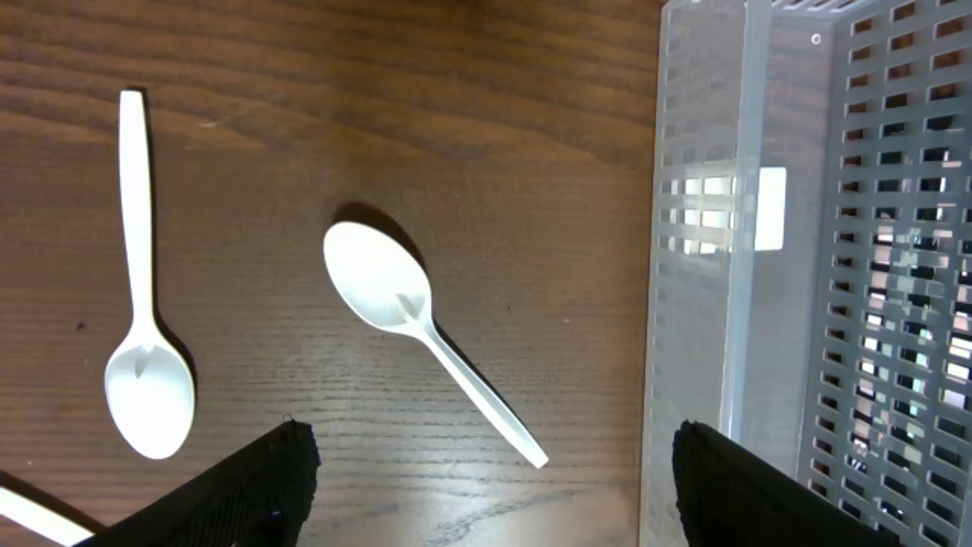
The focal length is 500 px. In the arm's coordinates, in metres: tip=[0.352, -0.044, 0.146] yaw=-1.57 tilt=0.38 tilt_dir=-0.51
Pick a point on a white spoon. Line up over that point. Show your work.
White spoon: at (380, 278)
Going straight down, the gripper lands at: (428, 306)
Error right in the picture ≈ -0.022 m
Error up in the picture ≈ 0.014 m
Picture right, in the arm's axes = (cos(yaw), sin(yaw)) = (cos(-1.57), sin(-1.57)) = (0.001, -1.000)
Picture up, in the arm's axes = (-sin(yaw), cos(yaw)) = (1.000, 0.001)
Move = error right · picture right + error up · picture up = -0.022 · (0.001, -1.000) + 0.014 · (1.000, 0.001) = (0.014, 0.022) m
Goal = tip + move = (0.352, -0.044) + (0.014, 0.022) = (0.366, -0.022) m
Distance to move = √(0.014² + 0.022²) = 0.026 m
Lined up before moving (within 0.02 m)? 0.026 ≥ 0.02, so no
